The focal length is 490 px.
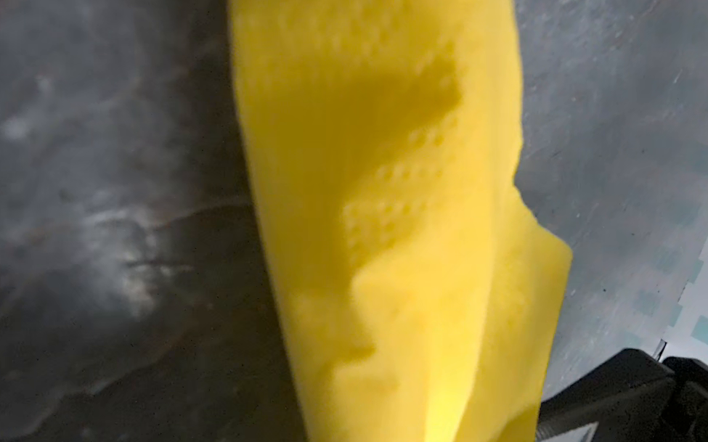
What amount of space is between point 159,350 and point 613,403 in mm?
151

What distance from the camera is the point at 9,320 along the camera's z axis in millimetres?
54

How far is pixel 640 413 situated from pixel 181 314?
16.5 centimetres

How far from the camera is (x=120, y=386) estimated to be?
0.066 m

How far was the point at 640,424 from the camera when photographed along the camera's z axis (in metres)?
0.165

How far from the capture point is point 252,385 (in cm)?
8.4

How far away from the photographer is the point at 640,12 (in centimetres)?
15.0

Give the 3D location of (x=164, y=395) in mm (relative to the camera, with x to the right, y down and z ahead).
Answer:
(-28, 24, 72)

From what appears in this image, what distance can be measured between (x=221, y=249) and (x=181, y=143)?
0.051 feet

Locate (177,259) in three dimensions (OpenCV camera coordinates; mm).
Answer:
(-23, 5, 66)

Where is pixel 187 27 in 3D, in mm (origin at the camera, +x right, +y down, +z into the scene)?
(-18, -20, 58)

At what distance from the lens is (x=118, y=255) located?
0.061 metres

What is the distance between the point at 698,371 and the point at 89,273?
0.662ft

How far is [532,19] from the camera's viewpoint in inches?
4.23

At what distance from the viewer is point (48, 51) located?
1.96 inches

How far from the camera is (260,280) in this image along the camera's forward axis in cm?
7.8

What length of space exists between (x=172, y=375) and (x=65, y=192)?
30 millimetres
